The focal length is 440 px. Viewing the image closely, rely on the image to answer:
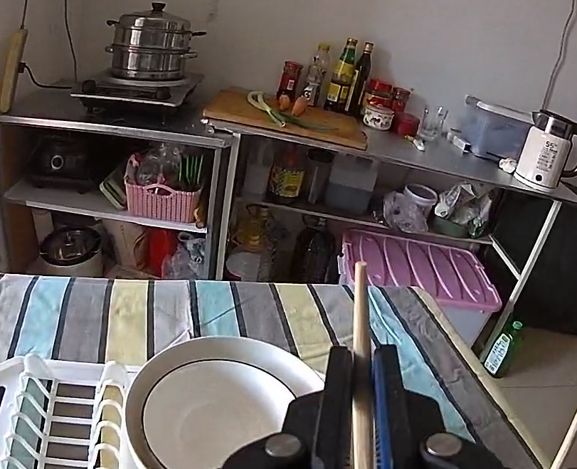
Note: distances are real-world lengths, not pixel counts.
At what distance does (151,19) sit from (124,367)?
102.1 cm

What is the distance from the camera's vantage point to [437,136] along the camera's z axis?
1.430 meters

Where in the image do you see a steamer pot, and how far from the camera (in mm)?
[150,51], 1109 mm

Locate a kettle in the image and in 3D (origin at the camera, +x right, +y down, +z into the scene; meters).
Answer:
[552, 147], at (0.758, -0.262, 1.090)

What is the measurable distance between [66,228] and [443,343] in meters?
1.303

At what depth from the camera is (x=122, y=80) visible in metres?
1.097

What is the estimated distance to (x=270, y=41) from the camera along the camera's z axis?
1389mm

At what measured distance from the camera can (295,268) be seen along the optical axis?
1.641 m

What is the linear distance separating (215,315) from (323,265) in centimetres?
112.1

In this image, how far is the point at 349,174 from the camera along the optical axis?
4.789 ft

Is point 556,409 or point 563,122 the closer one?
point 563,122

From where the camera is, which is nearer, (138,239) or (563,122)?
(563,122)

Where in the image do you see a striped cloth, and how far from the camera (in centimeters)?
(33,312), 42.3 centimeters

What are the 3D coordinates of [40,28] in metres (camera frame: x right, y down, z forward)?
(-0.801, -0.632, 1.103)

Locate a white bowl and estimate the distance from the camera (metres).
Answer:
[218,411], 0.309 metres

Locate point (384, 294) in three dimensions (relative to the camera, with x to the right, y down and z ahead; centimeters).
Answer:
(13.0, 8.2, 58.2)

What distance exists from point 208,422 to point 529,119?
1390 mm

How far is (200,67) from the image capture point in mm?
1424

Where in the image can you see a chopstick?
(361, 326)

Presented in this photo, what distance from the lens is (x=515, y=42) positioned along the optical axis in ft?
4.436

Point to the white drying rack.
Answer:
(11, 468)

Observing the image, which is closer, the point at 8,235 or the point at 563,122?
the point at 563,122

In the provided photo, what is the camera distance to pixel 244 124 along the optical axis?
1073 mm
